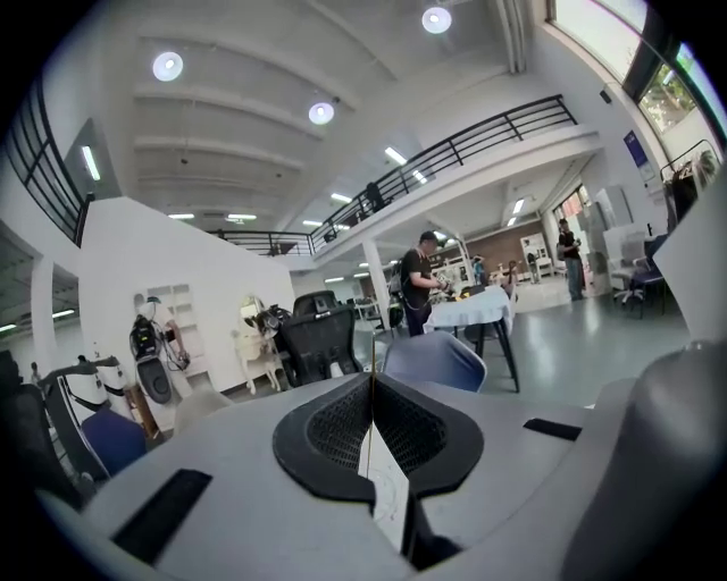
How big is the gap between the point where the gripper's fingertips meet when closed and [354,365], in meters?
1.27

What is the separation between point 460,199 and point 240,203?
282.07 inches

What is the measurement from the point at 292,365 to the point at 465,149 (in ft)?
13.87

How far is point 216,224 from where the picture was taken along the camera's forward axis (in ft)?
17.17

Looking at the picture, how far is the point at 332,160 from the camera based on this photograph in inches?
174.54

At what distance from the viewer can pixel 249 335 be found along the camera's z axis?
8.092 ft

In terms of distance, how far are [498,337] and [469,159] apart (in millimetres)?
3306

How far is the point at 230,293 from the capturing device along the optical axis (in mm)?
2405

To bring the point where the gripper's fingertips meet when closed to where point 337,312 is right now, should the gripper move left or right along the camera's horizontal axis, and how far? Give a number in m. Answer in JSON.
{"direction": "left", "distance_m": 0.205}

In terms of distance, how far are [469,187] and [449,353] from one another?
3.04m

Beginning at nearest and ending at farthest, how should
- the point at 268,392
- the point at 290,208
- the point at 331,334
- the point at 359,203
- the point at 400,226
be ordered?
the point at 331,334 < the point at 268,392 < the point at 400,226 < the point at 359,203 < the point at 290,208

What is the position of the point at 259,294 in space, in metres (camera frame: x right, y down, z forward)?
(-1.970, 0.094, 2.838)

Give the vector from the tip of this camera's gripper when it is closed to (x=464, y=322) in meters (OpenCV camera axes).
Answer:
(0.699, 0.193, 1.043)

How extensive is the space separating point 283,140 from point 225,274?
169.95 inches

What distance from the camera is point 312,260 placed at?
5.34 meters

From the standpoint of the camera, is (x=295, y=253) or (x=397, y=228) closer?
(x=397, y=228)

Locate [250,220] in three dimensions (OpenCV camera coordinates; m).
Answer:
(-4.916, -2.895, 6.130)

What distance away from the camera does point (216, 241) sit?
91.91 inches

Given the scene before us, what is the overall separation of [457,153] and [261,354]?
4.89m

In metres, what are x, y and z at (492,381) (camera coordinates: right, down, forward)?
(1.095, 0.815, 1.205)

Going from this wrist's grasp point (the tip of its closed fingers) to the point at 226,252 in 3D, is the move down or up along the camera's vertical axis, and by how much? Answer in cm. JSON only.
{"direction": "up", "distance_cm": 69.6}

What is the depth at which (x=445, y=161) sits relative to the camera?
280.2cm

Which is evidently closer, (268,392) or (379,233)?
(268,392)

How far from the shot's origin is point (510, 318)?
101.4cm

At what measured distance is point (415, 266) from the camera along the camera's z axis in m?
1.75

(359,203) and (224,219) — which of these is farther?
(224,219)

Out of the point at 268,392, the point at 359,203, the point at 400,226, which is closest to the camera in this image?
the point at 268,392
